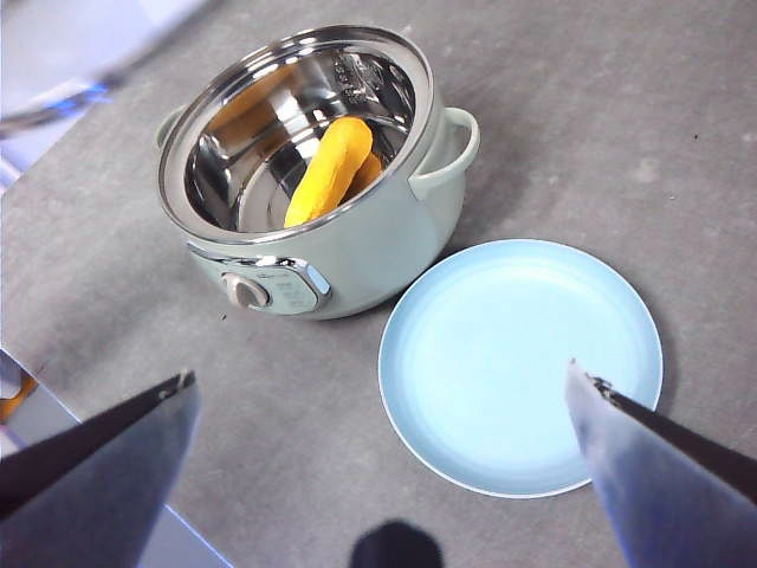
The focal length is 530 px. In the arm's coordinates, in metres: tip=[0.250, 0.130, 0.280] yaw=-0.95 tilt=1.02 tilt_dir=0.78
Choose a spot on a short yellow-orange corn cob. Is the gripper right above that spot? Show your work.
Short yellow-orange corn cob: at (329, 173)
Going straight down, the gripper lands at: (489, 562)
Offset right in the image ≈ -0.097 m
Offset up in the image ≈ 0.291 m
Image right, in the arm's axes = (cos(yaw), sin(yaw)) = (cos(-0.95), sin(-0.95)) = (0.582, -0.813)
Image up, in the arm's axes = (-sin(yaw), cos(yaw)) = (0.813, 0.582)
Move = offset right × image right + offset up × image up = -0.097 × (0.582, -0.813) + 0.291 × (0.813, 0.582) = (0.180, 0.248) m
Goal = tip + move = (0.250, 0.130) + (0.180, 0.248) = (0.430, 0.378) m
Length of the move = √(0.180² + 0.248²) = 0.306 m
Lined up (within 0.02 m)? 0.306 ≥ 0.02, so no
